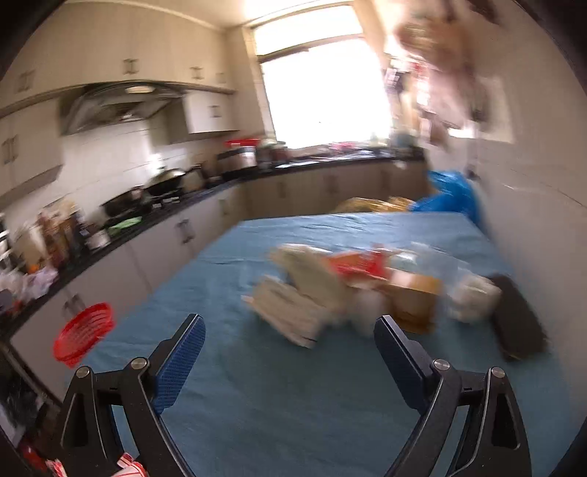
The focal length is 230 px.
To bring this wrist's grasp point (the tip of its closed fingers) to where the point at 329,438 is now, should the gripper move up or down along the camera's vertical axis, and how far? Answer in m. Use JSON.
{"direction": "down", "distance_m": 0.126}

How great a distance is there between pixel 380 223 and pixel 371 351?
39.0 cm

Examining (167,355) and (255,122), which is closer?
(167,355)

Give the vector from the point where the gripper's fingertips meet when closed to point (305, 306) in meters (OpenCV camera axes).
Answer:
(0.019, 0.029, 0.143)

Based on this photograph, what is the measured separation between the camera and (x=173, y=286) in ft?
1.460

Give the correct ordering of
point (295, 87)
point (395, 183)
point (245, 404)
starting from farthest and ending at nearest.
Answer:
1. point (295, 87)
2. point (395, 183)
3. point (245, 404)

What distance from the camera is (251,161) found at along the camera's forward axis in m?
1.812

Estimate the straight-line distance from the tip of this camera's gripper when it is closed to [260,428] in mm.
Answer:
138

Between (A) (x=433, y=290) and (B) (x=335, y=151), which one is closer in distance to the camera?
(A) (x=433, y=290)

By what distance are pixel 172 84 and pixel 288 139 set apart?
4.189 feet

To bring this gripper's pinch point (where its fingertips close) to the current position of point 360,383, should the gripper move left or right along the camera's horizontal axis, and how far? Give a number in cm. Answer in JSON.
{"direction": "right", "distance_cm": 7.1}

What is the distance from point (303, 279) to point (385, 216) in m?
0.400

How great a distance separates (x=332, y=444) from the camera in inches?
5.51

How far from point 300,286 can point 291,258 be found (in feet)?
0.125

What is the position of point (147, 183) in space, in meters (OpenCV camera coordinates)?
(-1.008, -0.496, 1.319)

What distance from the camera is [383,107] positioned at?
1.598 meters

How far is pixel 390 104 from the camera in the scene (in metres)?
1.443

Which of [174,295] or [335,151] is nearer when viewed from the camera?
[174,295]

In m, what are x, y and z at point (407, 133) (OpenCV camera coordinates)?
(0.984, -1.000, 1.496)

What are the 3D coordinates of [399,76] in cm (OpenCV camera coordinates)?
(76.7, -123.2, 105.8)

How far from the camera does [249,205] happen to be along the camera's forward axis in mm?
1887

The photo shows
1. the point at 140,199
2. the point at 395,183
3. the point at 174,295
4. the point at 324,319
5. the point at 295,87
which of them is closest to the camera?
the point at 324,319

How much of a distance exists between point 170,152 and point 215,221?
0.879 meters

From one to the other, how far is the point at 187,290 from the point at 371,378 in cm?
37.2

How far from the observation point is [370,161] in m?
1.408

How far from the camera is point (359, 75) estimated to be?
1538mm

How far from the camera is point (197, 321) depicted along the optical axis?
0.101 meters
